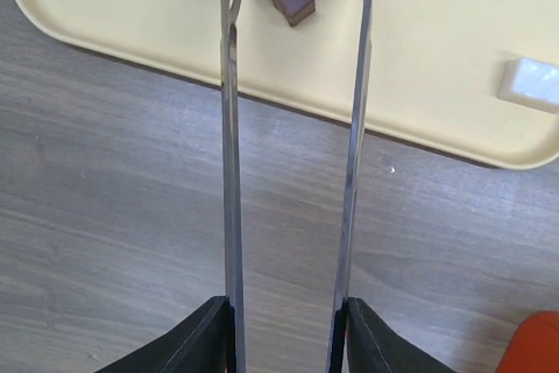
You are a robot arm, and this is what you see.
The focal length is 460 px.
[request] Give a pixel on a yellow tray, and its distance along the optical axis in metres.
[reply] x=454, y=12, 0.24 metres
